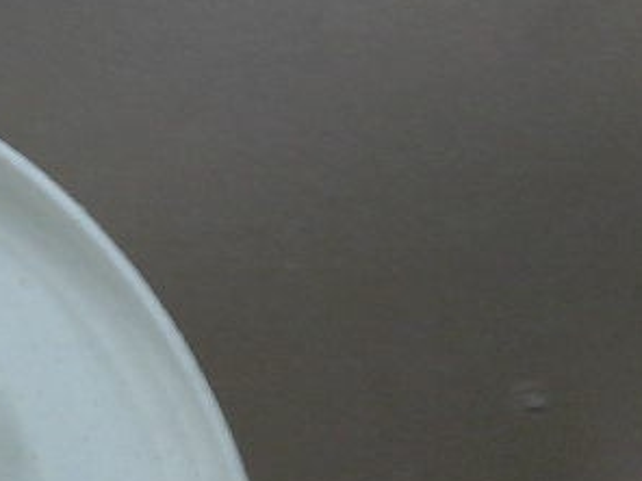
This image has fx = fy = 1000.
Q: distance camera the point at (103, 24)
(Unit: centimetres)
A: 24.8 cm.
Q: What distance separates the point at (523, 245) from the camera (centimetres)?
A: 24.1 cm.
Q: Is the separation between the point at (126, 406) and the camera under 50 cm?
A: Yes.
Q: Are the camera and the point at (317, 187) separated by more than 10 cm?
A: Yes.
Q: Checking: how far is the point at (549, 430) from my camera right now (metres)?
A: 0.241 m.
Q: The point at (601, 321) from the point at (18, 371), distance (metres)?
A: 0.130 m.
